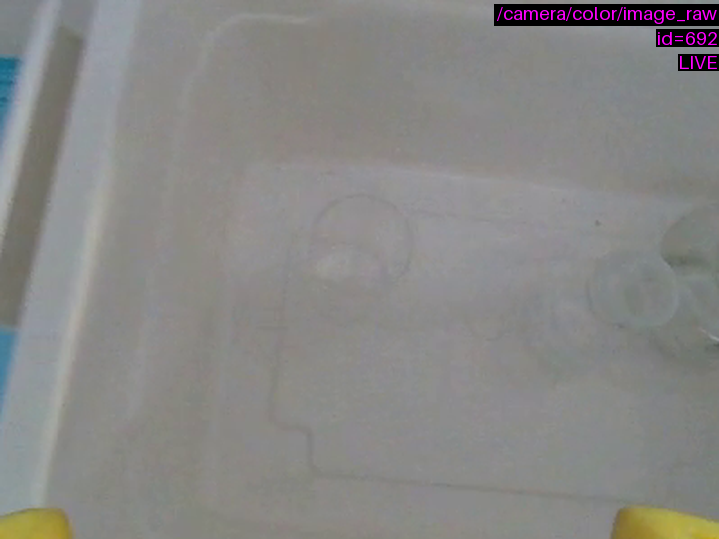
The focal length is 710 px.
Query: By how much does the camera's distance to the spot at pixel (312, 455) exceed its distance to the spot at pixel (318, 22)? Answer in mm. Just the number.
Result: 47
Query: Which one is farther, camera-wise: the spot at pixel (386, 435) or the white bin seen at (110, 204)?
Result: spot at pixel (386, 435)
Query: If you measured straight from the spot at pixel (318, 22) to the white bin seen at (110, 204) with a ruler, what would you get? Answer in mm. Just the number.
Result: 133
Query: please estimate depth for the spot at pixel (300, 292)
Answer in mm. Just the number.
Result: 350
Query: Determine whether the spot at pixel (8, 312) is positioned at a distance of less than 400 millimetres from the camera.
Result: Yes
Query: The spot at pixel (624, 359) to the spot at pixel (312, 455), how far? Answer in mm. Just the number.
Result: 163
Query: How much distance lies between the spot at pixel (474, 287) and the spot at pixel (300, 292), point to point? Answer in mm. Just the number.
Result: 88
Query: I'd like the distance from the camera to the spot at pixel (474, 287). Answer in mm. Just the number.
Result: 361
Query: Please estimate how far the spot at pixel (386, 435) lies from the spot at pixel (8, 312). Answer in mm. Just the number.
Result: 200
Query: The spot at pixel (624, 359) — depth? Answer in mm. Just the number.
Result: 358
